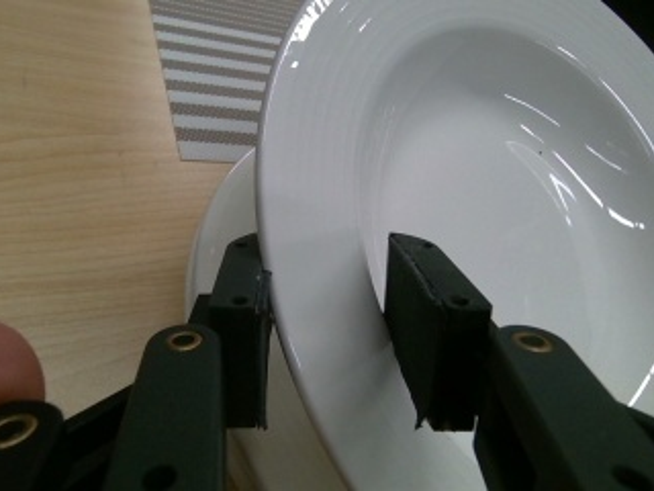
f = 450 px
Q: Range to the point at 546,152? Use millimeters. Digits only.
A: 185
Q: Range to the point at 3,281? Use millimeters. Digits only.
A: 145
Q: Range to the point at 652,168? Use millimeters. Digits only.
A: 184
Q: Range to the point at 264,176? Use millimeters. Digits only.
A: 89
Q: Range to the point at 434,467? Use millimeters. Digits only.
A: 92
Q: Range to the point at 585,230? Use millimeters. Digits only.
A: 187
